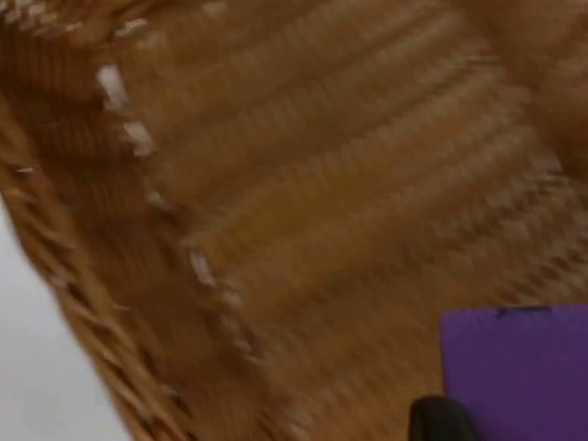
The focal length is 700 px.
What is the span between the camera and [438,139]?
12.39 inches

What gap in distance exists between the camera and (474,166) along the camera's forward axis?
0.312 meters

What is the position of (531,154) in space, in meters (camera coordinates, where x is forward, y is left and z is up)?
(0.313, -0.103, 0.028)

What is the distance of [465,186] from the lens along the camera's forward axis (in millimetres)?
311

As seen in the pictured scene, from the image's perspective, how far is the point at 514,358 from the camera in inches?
4.48

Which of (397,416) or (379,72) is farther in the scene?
(379,72)

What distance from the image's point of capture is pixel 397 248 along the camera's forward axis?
30.7 centimetres

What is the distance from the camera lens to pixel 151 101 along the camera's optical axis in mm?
315

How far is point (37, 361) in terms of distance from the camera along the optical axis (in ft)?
1.006

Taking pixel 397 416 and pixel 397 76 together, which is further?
pixel 397 76

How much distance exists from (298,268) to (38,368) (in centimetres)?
12.2

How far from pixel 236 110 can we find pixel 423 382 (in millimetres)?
144

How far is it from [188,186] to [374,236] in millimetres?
84

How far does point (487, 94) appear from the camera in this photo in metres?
0.319

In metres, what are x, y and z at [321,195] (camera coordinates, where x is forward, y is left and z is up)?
(0.311, -0.012, 0.011)

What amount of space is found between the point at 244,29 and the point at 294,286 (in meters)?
0.117

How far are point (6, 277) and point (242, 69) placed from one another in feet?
0.461

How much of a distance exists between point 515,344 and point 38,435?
247 mm

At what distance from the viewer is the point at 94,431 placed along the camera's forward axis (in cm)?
30.1

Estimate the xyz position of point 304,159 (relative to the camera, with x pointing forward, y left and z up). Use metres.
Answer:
(0.314, -0.005, 0.027)
